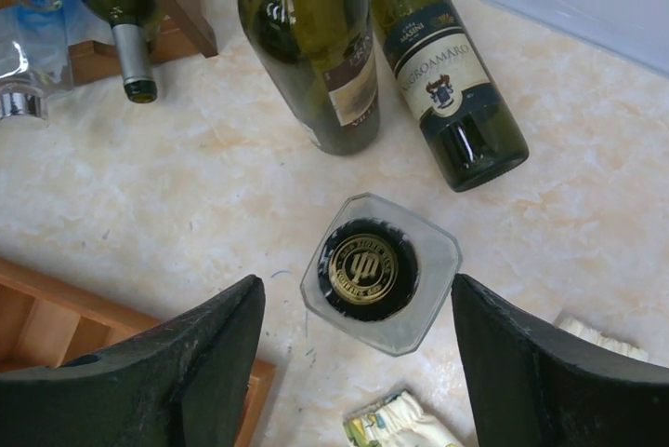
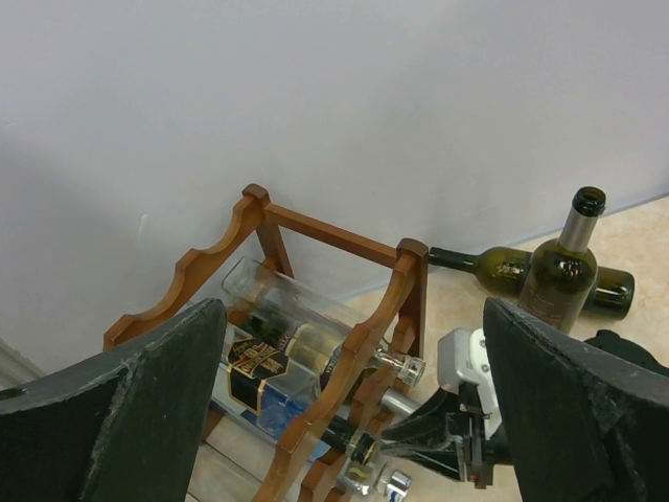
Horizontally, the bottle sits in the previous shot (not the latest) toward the right.
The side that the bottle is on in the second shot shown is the right.
